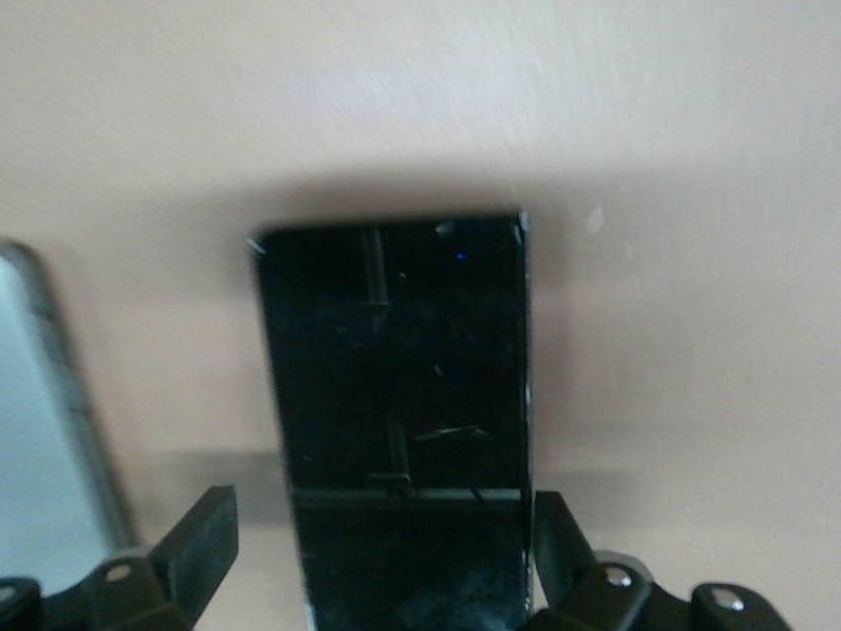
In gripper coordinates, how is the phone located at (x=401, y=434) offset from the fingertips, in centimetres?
It needs 0.5 cm right, 3.3 cm up and 2.8 cm back.
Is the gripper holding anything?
The gripper's jaws are on either side of a black phone-like slab, but it isn't clear whether they are touching it.
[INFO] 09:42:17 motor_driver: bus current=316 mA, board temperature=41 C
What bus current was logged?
The logged bus current was 316 mA.
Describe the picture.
A dark, glossy phone-like slab lies on a pale, brushed-looking surface between two black gripper jaws, with part of a light blue-grey device with a dark edge at the left.
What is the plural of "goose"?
Geese
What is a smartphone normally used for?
Calls, messages and apps
